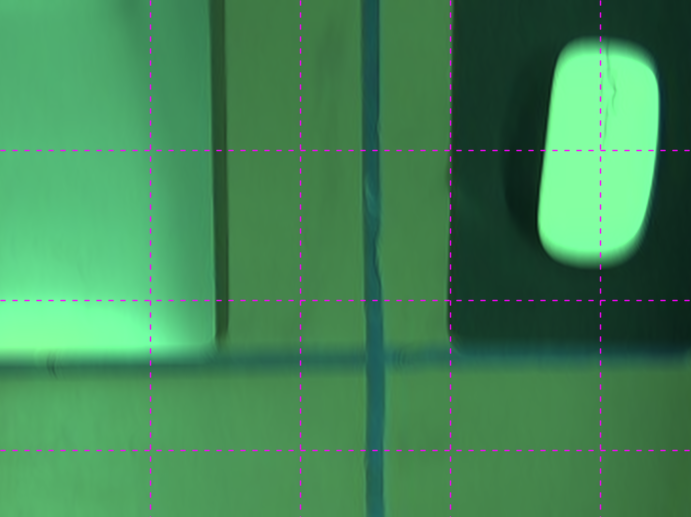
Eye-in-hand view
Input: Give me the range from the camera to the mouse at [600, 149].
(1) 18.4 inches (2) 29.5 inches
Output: 1
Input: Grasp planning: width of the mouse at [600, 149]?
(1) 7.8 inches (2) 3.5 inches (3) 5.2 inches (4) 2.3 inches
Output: 4
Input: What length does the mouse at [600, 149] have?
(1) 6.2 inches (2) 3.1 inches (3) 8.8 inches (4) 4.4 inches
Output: 4
